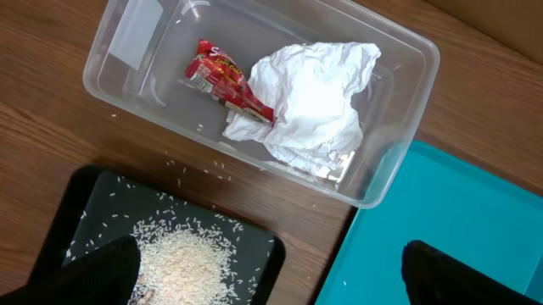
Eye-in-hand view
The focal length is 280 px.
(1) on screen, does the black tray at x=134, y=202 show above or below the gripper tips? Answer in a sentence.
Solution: The black tray at x=134, y=202 appears above the gripper tips in the camera image.
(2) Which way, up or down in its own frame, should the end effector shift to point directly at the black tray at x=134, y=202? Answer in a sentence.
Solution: In the gripper's frame, pointing straight at the black tray at x=134, y=202 requires the gripper to move down.
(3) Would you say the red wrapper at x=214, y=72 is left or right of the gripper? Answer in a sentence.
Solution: With respect to the fingers, the red wrapper at x=214, y=72 is located on the left.
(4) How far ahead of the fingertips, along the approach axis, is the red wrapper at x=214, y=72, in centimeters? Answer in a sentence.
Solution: To be level with the red wrapper at x=214, y=72, the gripper must still advance 28.3 cm.
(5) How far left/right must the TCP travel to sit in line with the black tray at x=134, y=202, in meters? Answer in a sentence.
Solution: Measured sideways from the fingers, the position of the black tray at x=134, y=202 is 0.181 m to the left.
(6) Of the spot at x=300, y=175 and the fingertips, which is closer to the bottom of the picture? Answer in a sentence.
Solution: The fingertips are nearer the bottom of the picture than the spot at x=300, y=175.
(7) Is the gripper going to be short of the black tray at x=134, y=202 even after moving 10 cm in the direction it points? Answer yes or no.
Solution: yes
